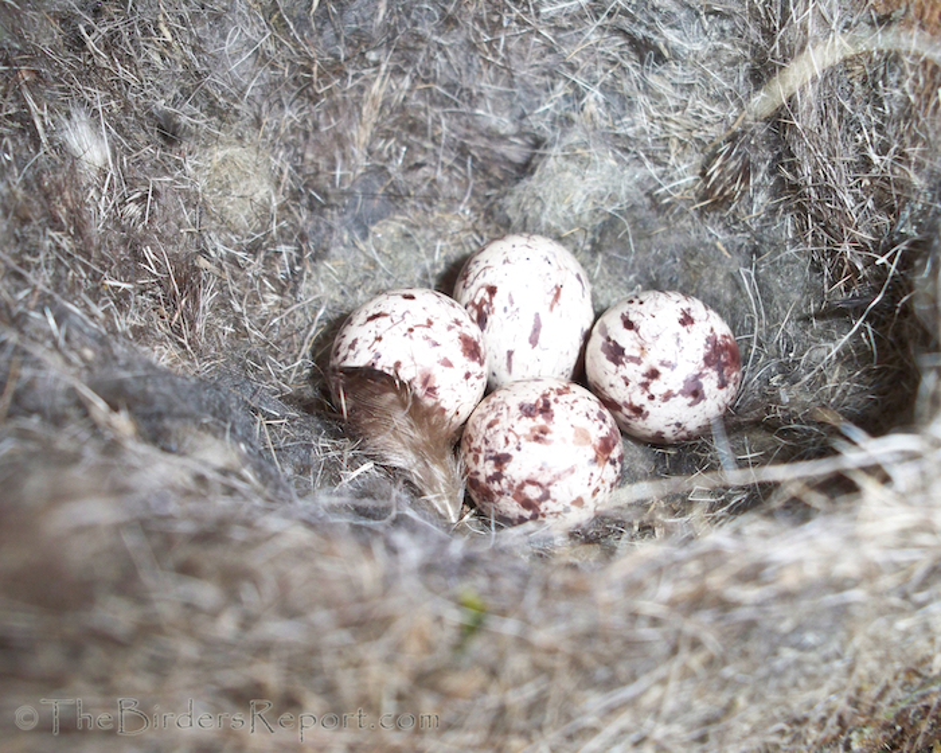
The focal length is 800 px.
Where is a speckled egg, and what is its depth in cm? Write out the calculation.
Pixel: (541, 452)
Endpoints: (464, 460), (620, 444)
Size in the image = √((620 - 464)² + (460 - 444)²) = 157 px
True size ≈ 1.7 cm
Depth = focal length × true size / size in the image = 800 × 1.7 / 157 = 8.7 cm
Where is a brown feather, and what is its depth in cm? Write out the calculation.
Pixel: (403, 433)
Endpoints: (343, 367), (461, 500)
Size in the image = √((461 - 343)² + (500 - 367)²) = 178 px
True size ≈ 2.0 cm
Depth = focal length × true size / size in the image = 800 × 2.0 / 178 = 9.0 cm
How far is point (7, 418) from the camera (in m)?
0.064
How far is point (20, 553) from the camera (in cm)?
5.3
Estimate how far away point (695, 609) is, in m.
0.060
